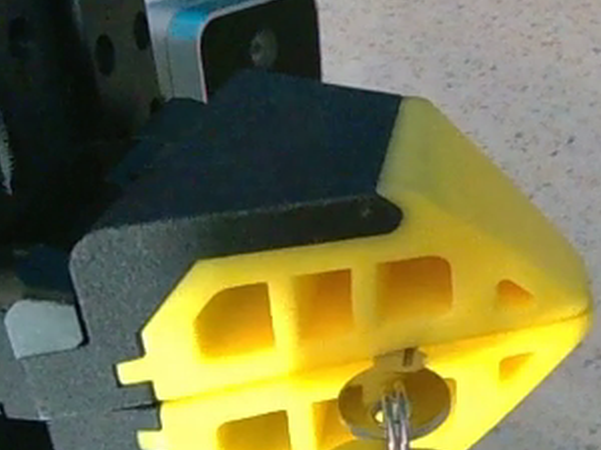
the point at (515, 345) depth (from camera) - 10.8 cm
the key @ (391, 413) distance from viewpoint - 9.2 cm
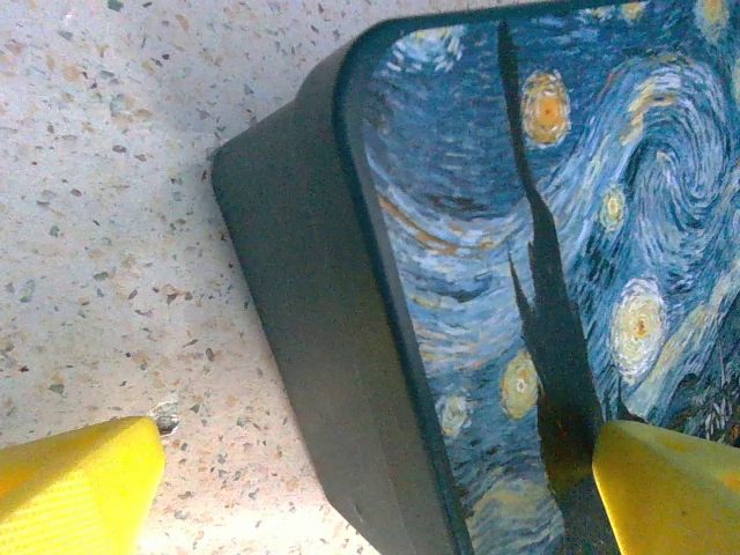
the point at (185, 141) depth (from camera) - 11.5 cm
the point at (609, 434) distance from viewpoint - 8.7 cm
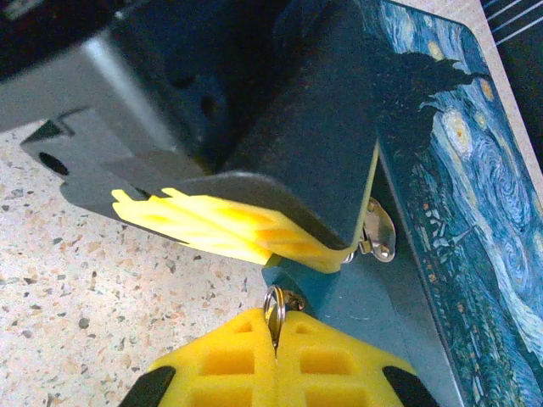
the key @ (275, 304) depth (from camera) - 9.0 cm
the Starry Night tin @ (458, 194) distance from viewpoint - 13.1 cm
